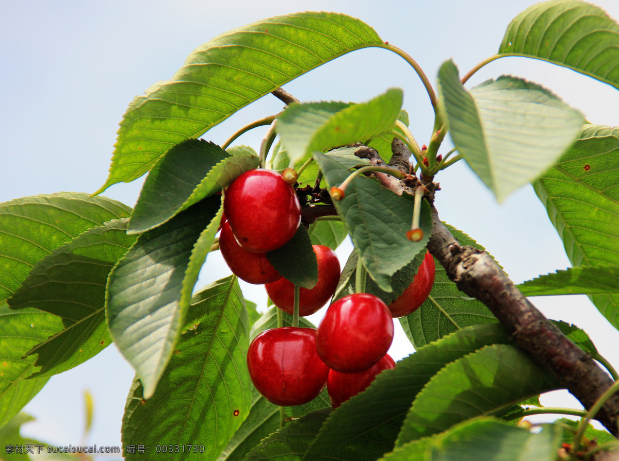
Q1. Kindly provide the distance between the green leaf at (228, 81) and the spot at pixel (235, 101). Report lengths in millimeters.
A1. ~7 mm

Q2. If I'm looking through this camera, how far away is the ripe cherry at (287, 365) in millimeters?
A2. ~196 mm

Q3. camera to the green leaf at (228, 81) distance pls
Report lengths in millimeters.
A3. ~215 mm

Q4. Depth to the spot at pixel (455, 308), please. Report lengths in millimeters.
A4. ~245 mm

Q5. What depth does the camera see the spot at pixel (201, 116) at in millimeters?
A5. ~218 mm

Q6. Compute the depth of the spot at pixel (235, 101) in camera coordinates. Report lengths in millimeters.
A6. ~219 mm

Q7. I want to know how far the spot at pixel (75, 314) is from the camera. Report lengths in millimeters.
A7. ~224 mm

